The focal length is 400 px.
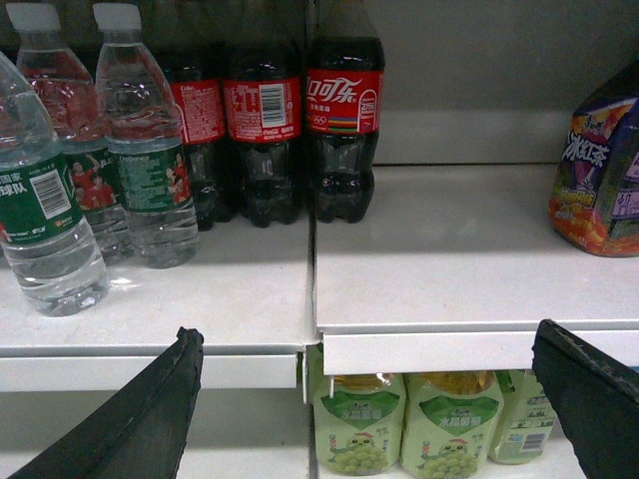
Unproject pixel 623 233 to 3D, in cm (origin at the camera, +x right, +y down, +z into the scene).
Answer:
(27.7, -1.5, 37.1)

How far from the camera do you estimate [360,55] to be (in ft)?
1.209

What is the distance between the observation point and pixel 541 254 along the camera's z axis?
1.287 ft

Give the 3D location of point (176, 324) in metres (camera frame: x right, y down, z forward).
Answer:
(-0.122, 0.061, 0.320)

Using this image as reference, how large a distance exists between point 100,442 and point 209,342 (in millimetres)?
249

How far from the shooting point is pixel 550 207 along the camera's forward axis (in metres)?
0.429

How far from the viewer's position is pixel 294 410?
1.798ft

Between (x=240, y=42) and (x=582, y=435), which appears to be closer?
(x=582, y=435)

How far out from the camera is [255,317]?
12.91 inches

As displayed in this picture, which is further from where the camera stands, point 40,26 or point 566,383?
point 40,26

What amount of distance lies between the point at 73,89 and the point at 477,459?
51.5 cm

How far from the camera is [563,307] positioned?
12.73 inches

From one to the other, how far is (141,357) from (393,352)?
190mm

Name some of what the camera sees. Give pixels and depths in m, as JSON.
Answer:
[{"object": "bottle", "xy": [40, 220], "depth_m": 0.281}]

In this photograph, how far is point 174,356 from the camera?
87 mm

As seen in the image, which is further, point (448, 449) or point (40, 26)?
point (448, 449)

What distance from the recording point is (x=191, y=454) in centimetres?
49.6

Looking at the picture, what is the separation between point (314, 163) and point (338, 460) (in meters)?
0.333
